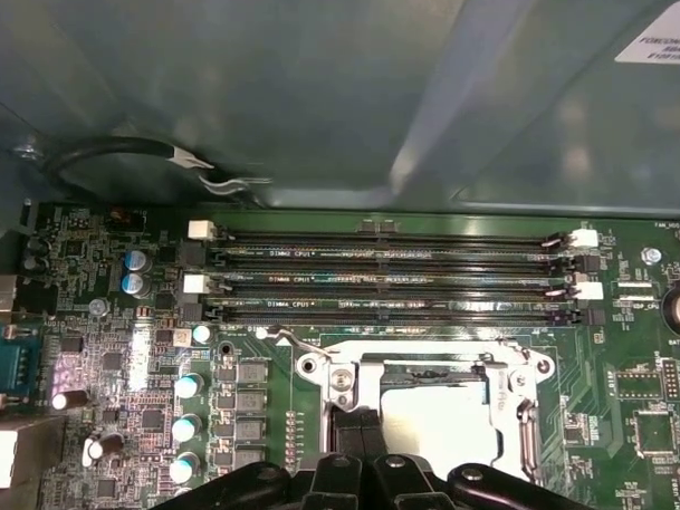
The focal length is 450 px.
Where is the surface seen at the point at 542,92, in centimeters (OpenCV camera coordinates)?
(4.6, -3.7, 10.2)

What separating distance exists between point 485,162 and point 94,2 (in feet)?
0.366

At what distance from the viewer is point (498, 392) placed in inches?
6.63

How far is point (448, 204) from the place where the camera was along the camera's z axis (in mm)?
181

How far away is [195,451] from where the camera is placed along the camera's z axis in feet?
0.533

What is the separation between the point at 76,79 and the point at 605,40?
11.2cm

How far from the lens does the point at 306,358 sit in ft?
0.560

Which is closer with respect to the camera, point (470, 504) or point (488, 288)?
point (470, 504)

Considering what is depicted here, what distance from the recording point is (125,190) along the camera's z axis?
16.2 cm

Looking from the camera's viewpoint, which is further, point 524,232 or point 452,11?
point 524,232

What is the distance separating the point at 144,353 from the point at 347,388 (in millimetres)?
79

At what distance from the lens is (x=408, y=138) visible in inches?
5.07

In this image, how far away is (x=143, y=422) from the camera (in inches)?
6.39

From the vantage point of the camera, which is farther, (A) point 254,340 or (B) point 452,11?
(A) point 254,340

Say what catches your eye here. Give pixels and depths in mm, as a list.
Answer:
- green board [146,355]: 168 mm
- shiny cpu cover [522,414]: 169 mm

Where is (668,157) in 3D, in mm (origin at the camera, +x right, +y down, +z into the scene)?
(101, -30, 137)

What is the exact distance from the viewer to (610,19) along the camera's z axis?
0.259 feet
